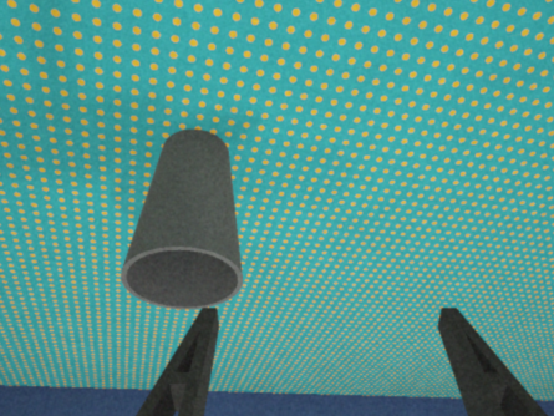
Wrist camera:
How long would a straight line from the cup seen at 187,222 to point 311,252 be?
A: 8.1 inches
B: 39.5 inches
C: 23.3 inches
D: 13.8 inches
A

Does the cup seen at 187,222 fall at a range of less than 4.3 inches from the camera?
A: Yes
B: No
B

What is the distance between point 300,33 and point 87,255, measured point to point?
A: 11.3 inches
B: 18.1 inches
A

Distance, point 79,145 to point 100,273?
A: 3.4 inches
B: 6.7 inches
B

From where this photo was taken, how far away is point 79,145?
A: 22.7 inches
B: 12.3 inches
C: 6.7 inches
B

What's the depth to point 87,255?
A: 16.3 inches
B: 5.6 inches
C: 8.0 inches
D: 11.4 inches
A

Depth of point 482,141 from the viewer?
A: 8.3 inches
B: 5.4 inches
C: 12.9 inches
C

